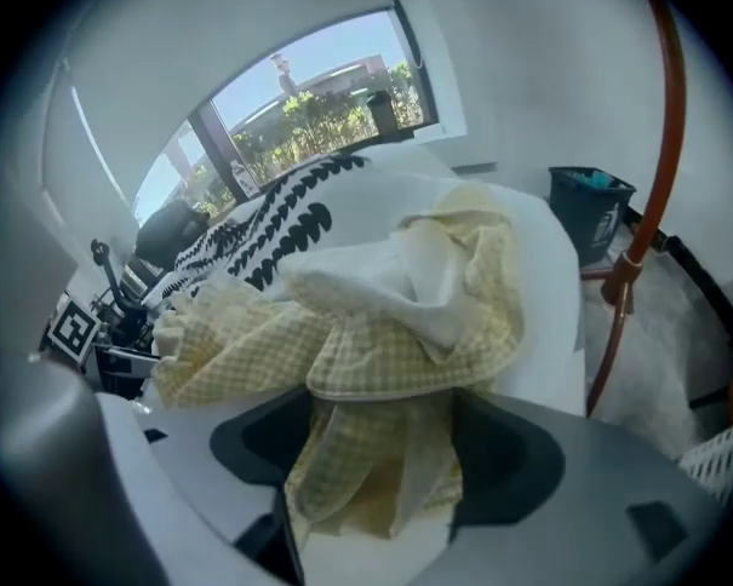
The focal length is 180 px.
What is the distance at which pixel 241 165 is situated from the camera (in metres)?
0.645

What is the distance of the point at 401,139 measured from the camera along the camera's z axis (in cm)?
60.3

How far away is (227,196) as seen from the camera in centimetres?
85.8

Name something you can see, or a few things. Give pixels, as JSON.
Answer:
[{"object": "dark bin", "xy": [591, 195]}, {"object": "yellow garment", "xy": [372, 339]}, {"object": "brown curved pipe", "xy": [645, 231]}]

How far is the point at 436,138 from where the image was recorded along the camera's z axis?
423 millimetres

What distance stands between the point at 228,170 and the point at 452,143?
93.7 centimetres

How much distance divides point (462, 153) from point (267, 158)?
2.819 feet

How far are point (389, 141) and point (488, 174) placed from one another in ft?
1.273

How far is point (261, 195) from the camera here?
74.8 centimetres

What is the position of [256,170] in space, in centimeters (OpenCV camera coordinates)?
(-55.9, -62.5, 76.0)

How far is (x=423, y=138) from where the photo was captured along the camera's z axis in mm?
466

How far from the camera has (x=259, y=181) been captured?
0.800 metres

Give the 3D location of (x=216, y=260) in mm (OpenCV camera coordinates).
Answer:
(-373, -83, 384)

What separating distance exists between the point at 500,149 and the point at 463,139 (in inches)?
5.25

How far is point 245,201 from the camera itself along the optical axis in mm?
776

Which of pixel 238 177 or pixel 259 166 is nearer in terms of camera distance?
pixel 238 177
